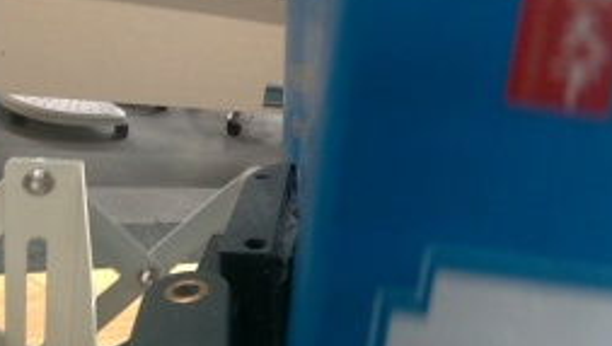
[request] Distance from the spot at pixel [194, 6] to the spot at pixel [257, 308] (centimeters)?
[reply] 136.7 cm
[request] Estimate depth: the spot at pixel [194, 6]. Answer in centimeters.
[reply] 134.8 cm
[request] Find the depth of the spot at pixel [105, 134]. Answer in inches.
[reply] 76.3 in
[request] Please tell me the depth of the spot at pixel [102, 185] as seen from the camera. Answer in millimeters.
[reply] 1633 mm
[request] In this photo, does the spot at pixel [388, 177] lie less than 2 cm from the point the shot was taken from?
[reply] no
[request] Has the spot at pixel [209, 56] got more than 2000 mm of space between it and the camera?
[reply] no
